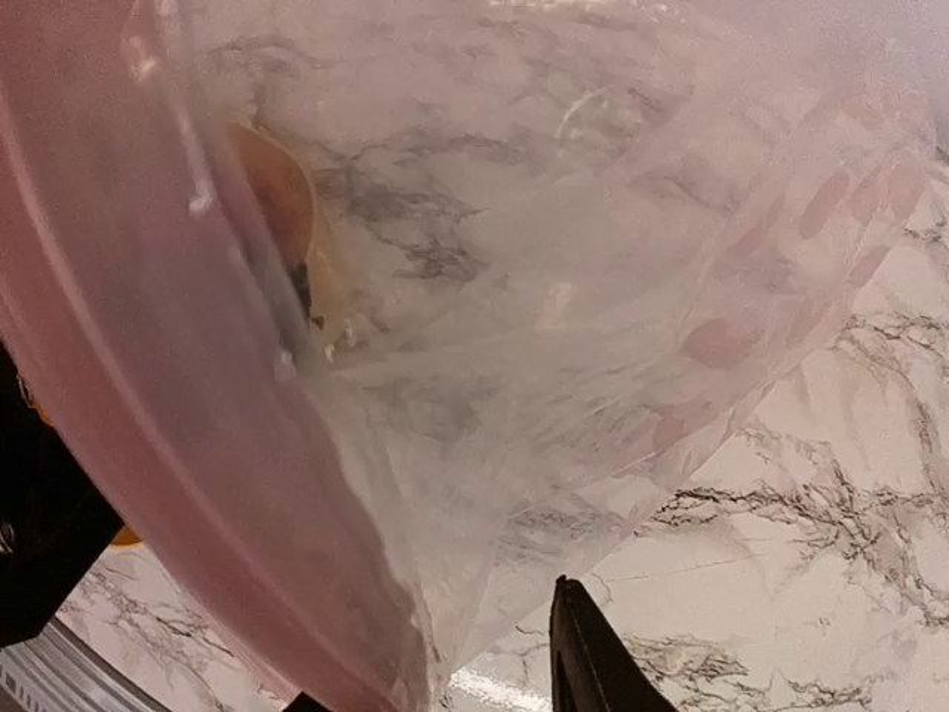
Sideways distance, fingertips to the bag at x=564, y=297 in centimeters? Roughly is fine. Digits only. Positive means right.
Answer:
+6
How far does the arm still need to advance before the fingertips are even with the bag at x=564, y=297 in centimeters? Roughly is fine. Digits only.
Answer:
24
